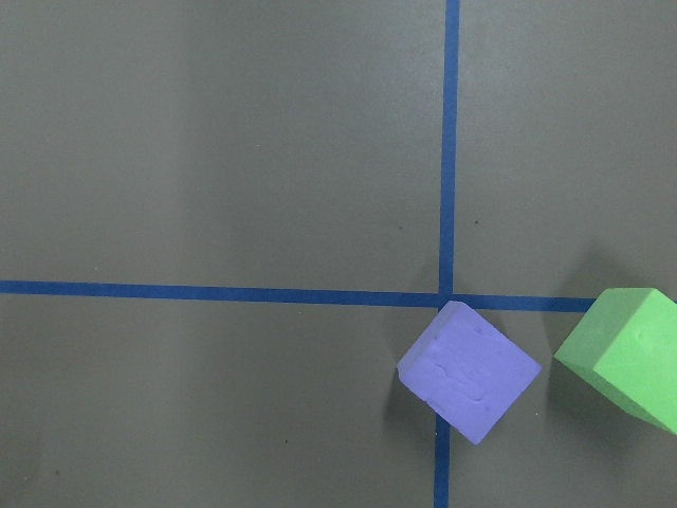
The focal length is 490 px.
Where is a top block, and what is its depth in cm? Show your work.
Position in the image: (461, 365)
Edge pixels: (432, 409), (498, 331)
Apparent size = √((498 - 432)² + (409 - 331)²) = 102 px
Physical size ≈ 6.0 cm
Depth = focal length × physical size / apparent size = 490 × 6.0 / 102 = 28.8 cm
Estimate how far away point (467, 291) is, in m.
0.35
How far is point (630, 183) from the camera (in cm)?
34.6
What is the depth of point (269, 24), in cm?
37.5
